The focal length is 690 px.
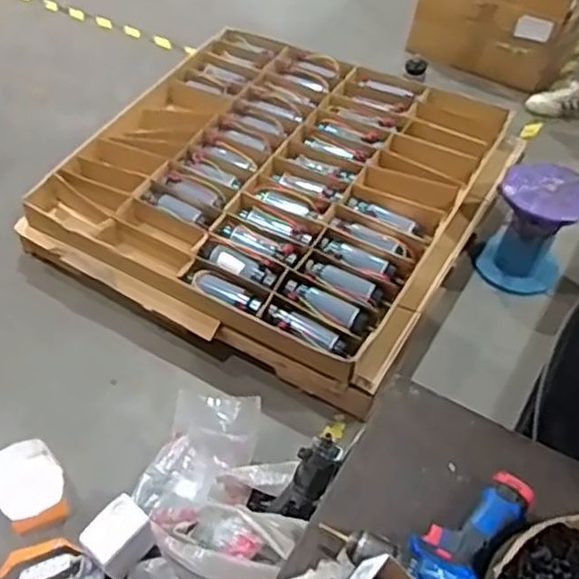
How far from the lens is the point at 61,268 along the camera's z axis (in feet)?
6.217

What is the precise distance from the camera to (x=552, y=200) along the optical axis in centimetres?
190.4

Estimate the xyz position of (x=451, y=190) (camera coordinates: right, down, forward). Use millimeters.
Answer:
(432, -274, 2032)

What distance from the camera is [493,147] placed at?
84.41 inches

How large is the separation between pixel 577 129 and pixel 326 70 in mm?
866

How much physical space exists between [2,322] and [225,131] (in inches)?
34.67

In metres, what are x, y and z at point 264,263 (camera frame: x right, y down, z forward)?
(-0.071, -0.067, 1.798)

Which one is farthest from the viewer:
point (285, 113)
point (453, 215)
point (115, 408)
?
point (285, 113)

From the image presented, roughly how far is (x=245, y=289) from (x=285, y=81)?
2.993 feet

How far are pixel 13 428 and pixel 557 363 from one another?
4.088 ft

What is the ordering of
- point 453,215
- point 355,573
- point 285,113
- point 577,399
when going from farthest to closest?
1. point 285,113
2. point 453,215
3. point 577,399
4. point 355,573

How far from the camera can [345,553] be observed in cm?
84.0

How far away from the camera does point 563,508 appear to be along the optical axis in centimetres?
92.4

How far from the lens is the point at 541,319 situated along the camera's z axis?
2.037 metres

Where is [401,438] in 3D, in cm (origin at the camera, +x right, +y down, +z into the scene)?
(15.1, 20.9, 100.7)

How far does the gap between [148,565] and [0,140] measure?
155.5cm

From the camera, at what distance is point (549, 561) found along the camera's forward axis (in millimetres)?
832

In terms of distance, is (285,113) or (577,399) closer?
(577,399)

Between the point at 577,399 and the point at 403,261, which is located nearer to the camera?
the point at 577,399

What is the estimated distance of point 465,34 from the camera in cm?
261.4

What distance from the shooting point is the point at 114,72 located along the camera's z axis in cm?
251.4

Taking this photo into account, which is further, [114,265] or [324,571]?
[114,265]

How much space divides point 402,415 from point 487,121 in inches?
55.31
